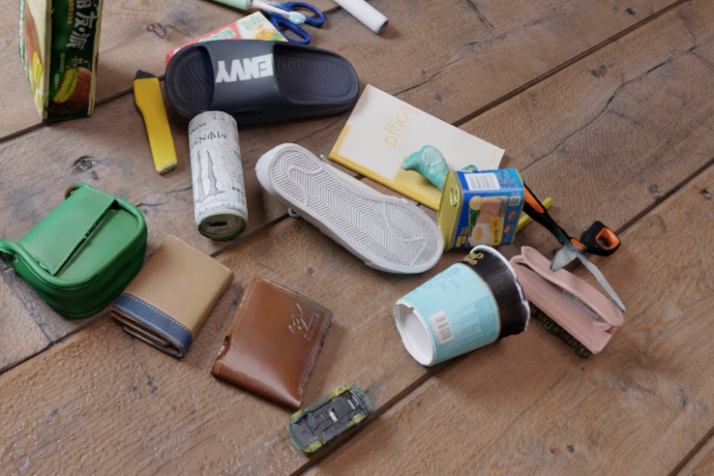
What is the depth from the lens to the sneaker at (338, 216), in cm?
103.1
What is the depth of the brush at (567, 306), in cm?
104.1
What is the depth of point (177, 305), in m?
0.91
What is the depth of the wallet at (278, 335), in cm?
93.1
